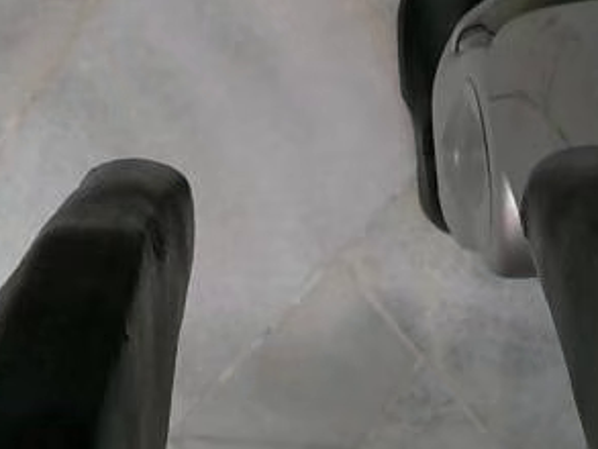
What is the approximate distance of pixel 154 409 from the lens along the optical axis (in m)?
0.095

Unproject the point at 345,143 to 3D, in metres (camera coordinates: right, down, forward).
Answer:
(0.036, -0.061, 0.626)

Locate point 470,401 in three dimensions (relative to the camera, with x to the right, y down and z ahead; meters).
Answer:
(0.136, 0.138, 0.676)

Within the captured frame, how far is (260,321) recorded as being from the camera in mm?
669

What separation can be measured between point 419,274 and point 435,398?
105 mm

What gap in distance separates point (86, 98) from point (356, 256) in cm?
23.8

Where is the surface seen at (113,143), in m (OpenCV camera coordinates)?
(-0.142, -0.063, 0.639)

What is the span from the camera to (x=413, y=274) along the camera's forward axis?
650 millimetres

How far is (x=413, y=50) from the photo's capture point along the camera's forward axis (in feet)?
1.898

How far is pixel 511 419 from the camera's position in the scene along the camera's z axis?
67.5 cm

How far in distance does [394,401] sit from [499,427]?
8.5cm

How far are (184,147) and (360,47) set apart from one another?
15.3 centimetres

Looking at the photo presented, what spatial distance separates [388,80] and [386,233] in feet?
0.385

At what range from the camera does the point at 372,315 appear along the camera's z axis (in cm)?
66.2

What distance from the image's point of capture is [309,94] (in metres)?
0.617

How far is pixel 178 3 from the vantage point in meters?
0.602

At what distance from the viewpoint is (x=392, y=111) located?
0.616 m

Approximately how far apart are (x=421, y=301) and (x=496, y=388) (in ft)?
0.306
